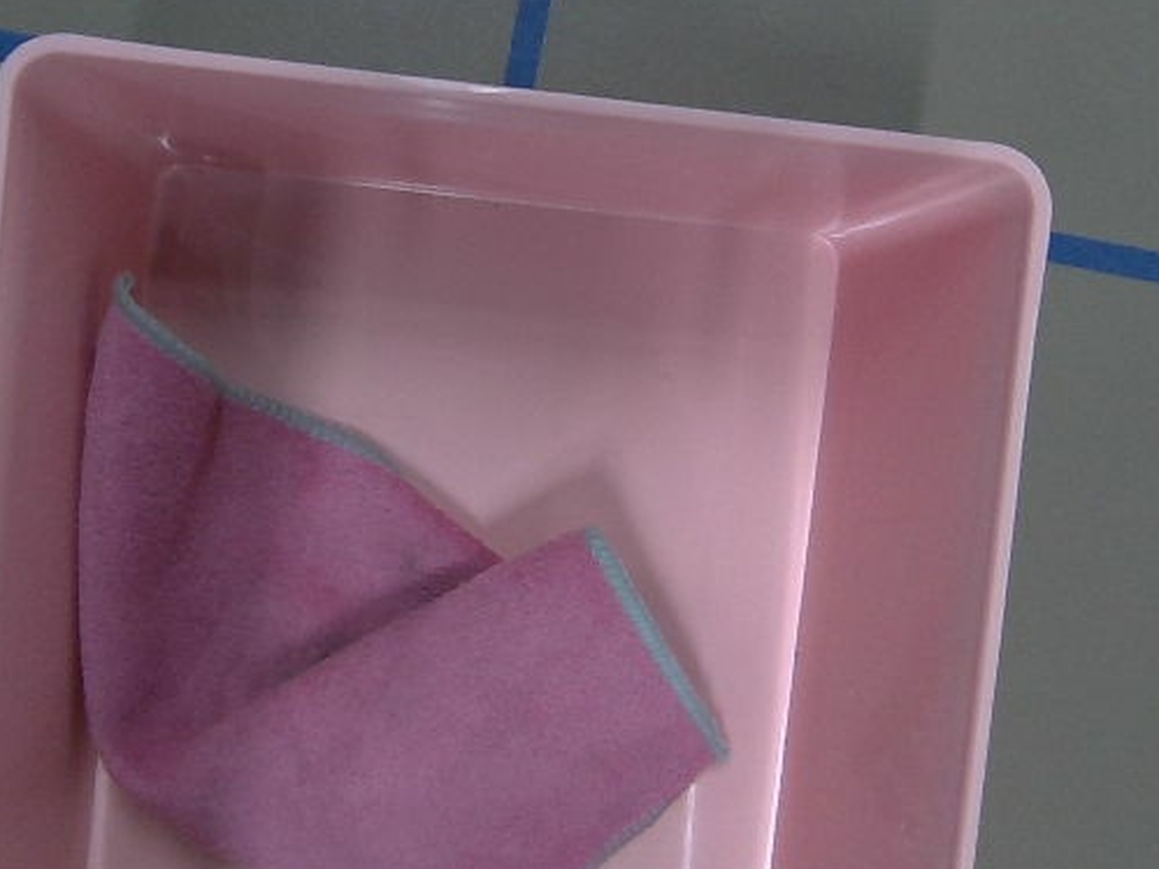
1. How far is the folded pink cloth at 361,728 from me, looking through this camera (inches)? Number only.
12.5
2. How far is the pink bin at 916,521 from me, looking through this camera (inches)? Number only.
11.4
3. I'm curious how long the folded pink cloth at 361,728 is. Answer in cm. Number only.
19.8
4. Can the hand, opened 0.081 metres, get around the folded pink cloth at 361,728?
no
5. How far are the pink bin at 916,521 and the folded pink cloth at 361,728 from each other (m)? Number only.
0.169
